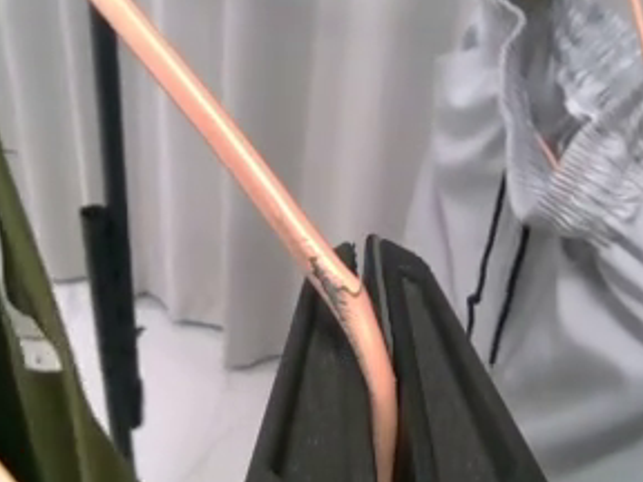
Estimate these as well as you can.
Find the distance between the spot at 188,291 and the camera.
(A) 4.54 m
(B) 2.77 m
(C) 7.46 m
(D) 1.69 m
(D) 1.69 m
I'd like the distance from the camera to the spot at 157,166.
(A) 2.35 m
(B) 1.57 m
(C) 5.29 m
(D) 3.53 m
(B) 1.57 m
For this image, determine the depth of the spot at 293,103.
(A) 1.33 m
(B) 0.67 m
(A) 1.33 m
which one closer to camera, the spot at 420,99 or the spot at 157,121?
(A) the spot at 157,121
(B) the spot at 420,99
(B) the spot at 420,99
At what distance from the camera does the spot at 624,280 appear?
(A) 0.16 m
(B) 1.51 m
(C) 0.72 m
(D) 0.34 m
(D) 0.34 m
How far off is the spot at 456,161 from whoever took this picture?
(A) 1.49 m
(B) 2.36 m
(C) 0.59 m
(D) 0.93 m
(C) 0.59 m
Checking: how far is the spot at 293,103 from the spot at 157,121?
(A) 0.49 m
(B) 0.72 m
(C) 0.33 m
(C) 0.33 m
